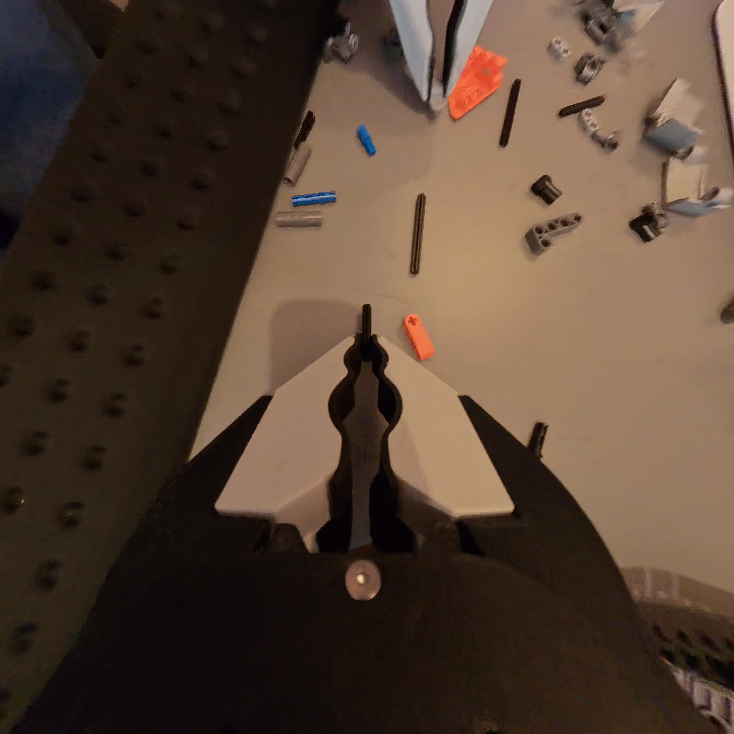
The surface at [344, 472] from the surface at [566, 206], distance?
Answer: about 20.5 centimeters
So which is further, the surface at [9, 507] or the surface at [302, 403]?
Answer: the surface at [9, 507]
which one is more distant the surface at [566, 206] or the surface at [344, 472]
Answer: the surface at [566, 206]
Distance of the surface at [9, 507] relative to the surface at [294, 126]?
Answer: about 21.5 centimeters
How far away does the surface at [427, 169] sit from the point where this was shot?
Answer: about 18.0 centimeters
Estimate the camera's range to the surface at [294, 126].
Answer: about 16.9 centimeters
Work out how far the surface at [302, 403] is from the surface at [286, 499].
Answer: about 3.2 centimeters
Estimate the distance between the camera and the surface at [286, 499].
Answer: about 6.5 centimeters
